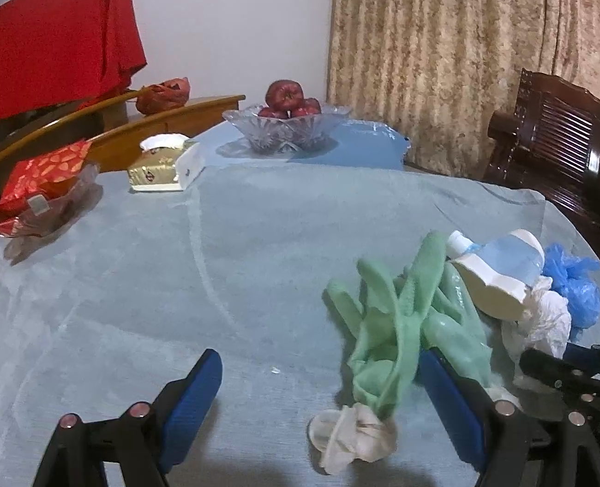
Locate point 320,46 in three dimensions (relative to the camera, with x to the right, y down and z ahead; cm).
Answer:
(12.9, -165.8, 194.6)

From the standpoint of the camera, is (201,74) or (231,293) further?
(201,74)

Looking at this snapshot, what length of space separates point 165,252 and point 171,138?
0.787 ft

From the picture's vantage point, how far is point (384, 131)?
0.757m

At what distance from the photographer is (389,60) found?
69.01 inches

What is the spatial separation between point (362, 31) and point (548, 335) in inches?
95.85

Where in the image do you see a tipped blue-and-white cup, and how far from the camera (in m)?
(501, 273), 0.180 m

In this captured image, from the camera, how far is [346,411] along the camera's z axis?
0.111 metres

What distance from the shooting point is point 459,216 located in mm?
321

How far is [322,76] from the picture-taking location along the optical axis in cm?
212.6

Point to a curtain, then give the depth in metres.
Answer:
[460, 51], 1.390 metres

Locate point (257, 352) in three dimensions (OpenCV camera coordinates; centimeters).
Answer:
(-2.9, 7.3, 17.9)

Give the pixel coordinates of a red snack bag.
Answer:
(40, 190)

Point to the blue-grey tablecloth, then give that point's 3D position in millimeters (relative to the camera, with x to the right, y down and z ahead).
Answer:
[183, 282], at (-105, 33, 238)

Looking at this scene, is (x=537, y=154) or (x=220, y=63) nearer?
(x=537, y=154)

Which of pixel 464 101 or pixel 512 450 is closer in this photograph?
pixel 512 450

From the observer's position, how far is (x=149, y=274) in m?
0.248

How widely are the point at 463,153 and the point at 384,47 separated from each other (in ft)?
3.350

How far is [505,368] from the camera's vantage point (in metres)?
0.148

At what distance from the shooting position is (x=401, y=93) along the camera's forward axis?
1835 millimetres

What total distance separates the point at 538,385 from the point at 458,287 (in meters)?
0.100

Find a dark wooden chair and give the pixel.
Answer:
(566,153)

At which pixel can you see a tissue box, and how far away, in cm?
(165, 162), 39.4 cm
